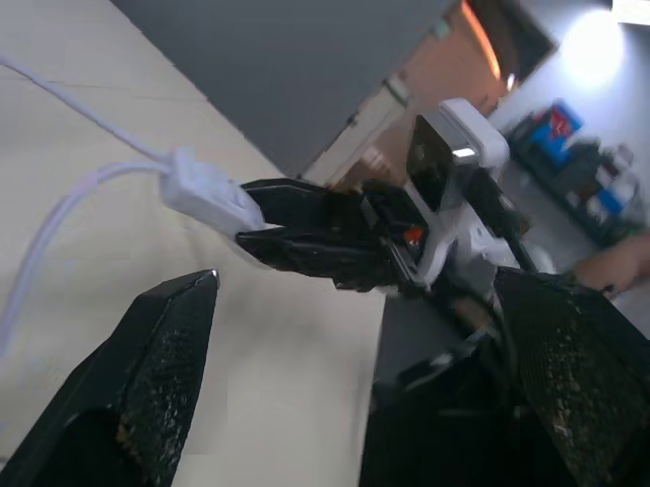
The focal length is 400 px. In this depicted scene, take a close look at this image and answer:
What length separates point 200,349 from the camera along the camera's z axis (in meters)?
0.09

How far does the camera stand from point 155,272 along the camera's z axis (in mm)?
267

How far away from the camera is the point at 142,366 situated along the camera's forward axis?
0.06m

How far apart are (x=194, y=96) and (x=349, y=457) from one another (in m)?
0.50

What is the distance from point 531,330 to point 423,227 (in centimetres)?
12.6

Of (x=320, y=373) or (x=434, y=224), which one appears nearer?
(x=434, y=224)

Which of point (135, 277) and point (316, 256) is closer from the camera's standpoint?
point (316, 256)

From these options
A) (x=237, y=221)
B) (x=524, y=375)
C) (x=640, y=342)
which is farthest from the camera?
(x=237, y=221)

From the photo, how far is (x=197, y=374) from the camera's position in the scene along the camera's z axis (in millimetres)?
85

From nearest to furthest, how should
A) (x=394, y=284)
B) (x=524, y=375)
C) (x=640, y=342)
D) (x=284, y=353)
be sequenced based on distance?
(x=640, y=342) < (x=524, y=375) < (x=394, y=284) < (x=284, y=353)

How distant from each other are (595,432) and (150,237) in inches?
11.01

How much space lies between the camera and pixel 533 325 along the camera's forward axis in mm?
83

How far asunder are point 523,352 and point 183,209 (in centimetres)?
12.1

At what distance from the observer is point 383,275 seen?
21.0 centimetres

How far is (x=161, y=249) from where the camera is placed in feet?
0.94

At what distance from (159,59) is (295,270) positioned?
51.2cm

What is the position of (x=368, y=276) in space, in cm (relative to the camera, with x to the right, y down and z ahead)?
(2.2, 1.6, 20.8)

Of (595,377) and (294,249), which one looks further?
(294,249)

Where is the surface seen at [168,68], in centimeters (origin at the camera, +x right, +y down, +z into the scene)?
(-22.2, -25.1, 56.3)

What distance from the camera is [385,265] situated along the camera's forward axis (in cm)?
20.5

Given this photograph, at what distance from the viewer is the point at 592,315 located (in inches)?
2.74

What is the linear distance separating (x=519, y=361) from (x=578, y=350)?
19 millimetres

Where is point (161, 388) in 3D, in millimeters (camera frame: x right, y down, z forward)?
(-28, 24, 68)
